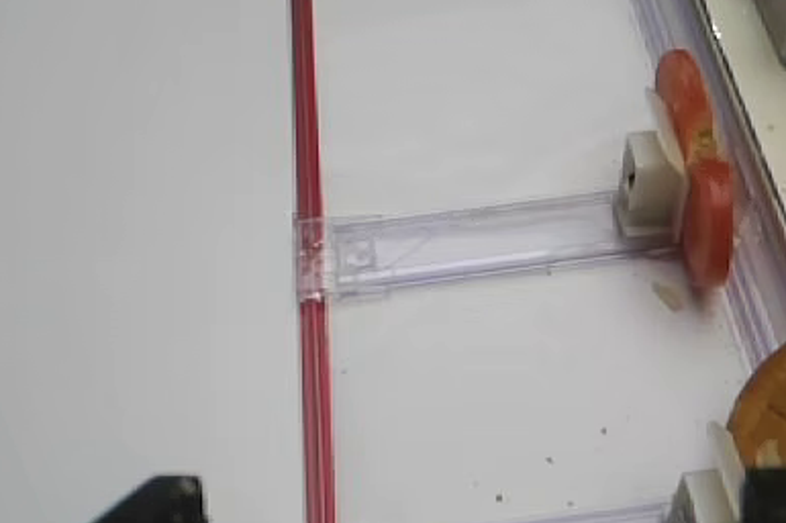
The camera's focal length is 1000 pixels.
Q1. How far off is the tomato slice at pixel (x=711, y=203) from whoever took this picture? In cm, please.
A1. 34.5 cm

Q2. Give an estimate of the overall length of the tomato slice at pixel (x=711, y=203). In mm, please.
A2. 45 mm

